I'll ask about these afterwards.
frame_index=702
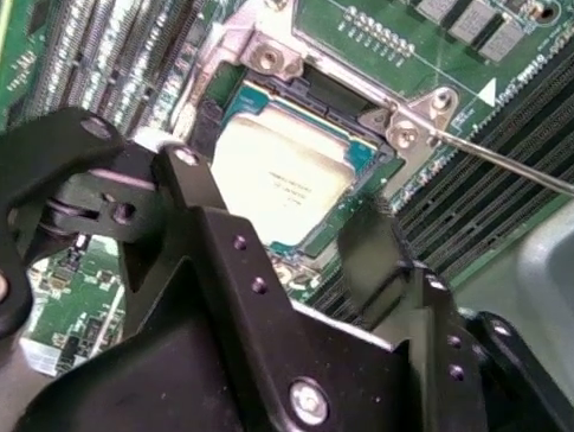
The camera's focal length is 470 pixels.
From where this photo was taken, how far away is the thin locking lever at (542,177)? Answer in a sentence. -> Looking through the camera, the thin locking lever at (542,177) is about 10.9 centimeters away.
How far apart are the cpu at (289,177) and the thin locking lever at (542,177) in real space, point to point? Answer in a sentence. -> The 3D distance between the cpu at (289,177) and the thin locking lever at (542,177) comes to 6.8 centimeters.
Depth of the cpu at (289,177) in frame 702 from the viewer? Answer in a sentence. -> Measured from the camera, the cpu at (289,177) in frame 702 is 14.6 centimeters away.
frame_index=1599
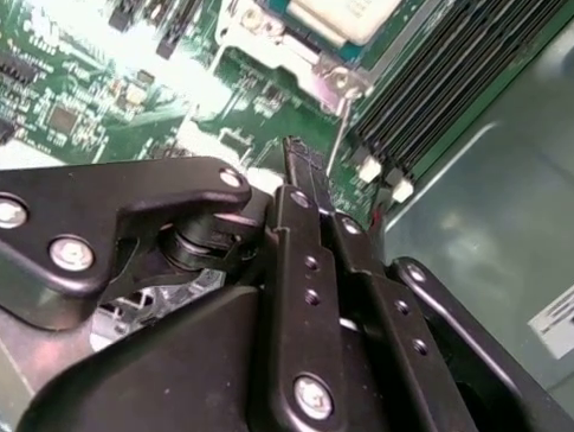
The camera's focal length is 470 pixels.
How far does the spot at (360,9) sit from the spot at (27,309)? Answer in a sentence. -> The real-world distance between the spot at (27,309) and the spot at (360,9) is approximately 16.7 centimeters.
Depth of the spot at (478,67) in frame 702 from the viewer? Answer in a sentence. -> The camera's distance to the spot at (478,67) in frame 702 comes out to 13.1 centimeters.
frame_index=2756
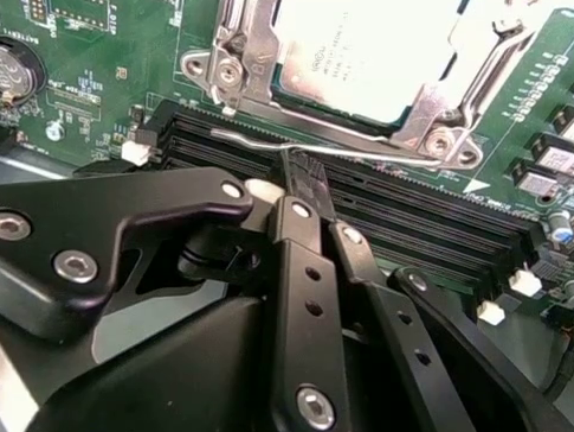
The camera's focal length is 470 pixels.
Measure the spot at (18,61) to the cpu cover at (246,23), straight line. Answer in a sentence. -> The distance of the spot at (18,61) from the cpu cover at (246,23) is about 8.4 centimeters.
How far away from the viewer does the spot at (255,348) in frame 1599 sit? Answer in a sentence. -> Looking through the camera, the spot at (255,348) in frame 1599 is about 7.5 centimeters away.
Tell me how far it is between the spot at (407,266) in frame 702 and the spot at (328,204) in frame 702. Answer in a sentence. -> Measured point to point, the spot at (407,266) in frame 702 and the spot at (328,204) in frame 702 are 4.2 centimeters apart.
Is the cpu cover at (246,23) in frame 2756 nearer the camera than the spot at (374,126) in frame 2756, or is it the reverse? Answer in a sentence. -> Looking at the cpu cover at (246,23) in frame 2756 and the spot at (374,126) in frame 2756, the camera sits closer to the cpu cover at (246,23) in frame 2756.
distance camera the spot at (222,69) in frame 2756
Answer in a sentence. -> The range from the camera to the spot at (222,69) in frame 2756 is 14.3 centimeters.
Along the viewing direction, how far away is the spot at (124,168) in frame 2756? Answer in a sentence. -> The spot at (124,168) in frame 2756 has a depth from the camera of 16.4 centimeters.
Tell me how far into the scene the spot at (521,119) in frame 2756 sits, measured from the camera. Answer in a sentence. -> The depth of the spot at (521,119) in frame 2756 is 14.5 centimeters.
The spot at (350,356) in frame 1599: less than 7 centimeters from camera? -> no
